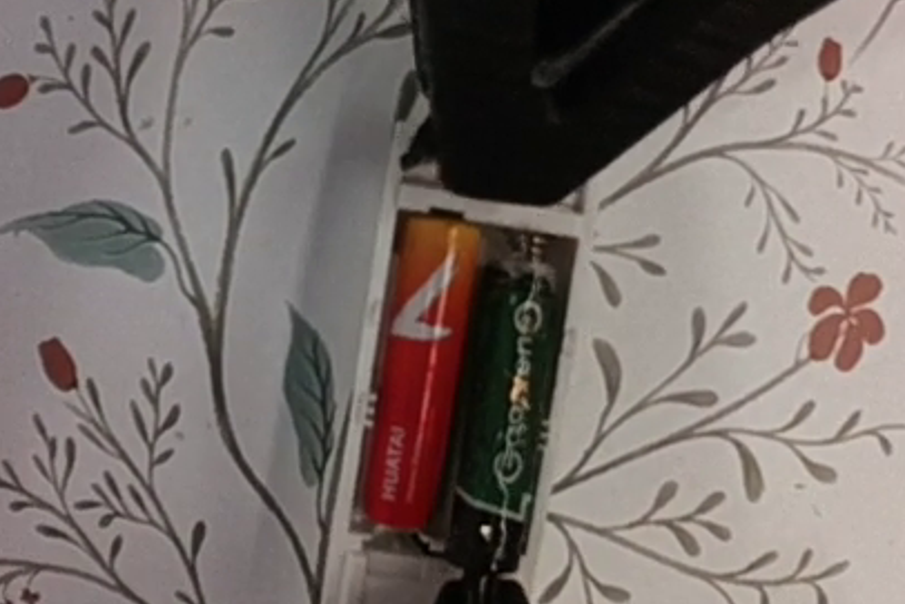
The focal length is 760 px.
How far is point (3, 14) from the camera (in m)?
0.117
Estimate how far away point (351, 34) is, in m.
0.122
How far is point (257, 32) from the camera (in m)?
0.121
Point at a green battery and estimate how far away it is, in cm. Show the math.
Pixel: (513, 355)
Edges: (484, 569), (529, 238)
Apparent size = √((529 - 484)² + (569 - 238)²) = 334 px
Actual size ≈ 4.4 cm
Depth = focal length × actual size / apparent size = 760 × 4.4 / 334 = 10.0 cm
